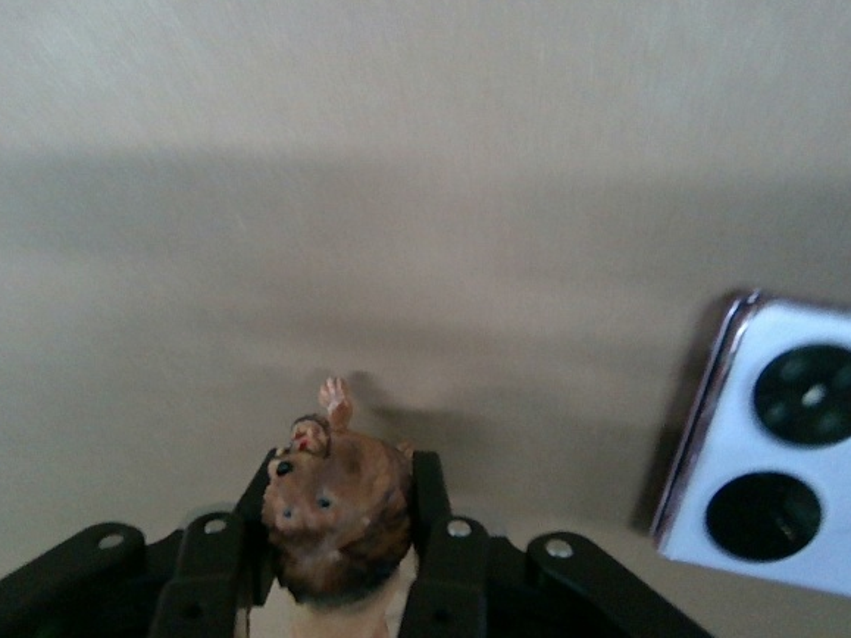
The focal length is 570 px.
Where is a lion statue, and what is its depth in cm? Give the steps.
Position in the image: (337, 513)
Edge pixels: (262, 507), (410, 507)
Span in pixels = 410 - 262 = 148 px
Physical span ≈ 3.1 cm
Distance = focal length × physical span / span in pixels = 570 × 3.1 / 148 = 11.9 cm
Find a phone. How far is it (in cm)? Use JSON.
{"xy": [773, 469], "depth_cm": 16.0}
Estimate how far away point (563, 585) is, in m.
0.100
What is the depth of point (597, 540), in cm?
18.6
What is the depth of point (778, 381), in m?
0.153
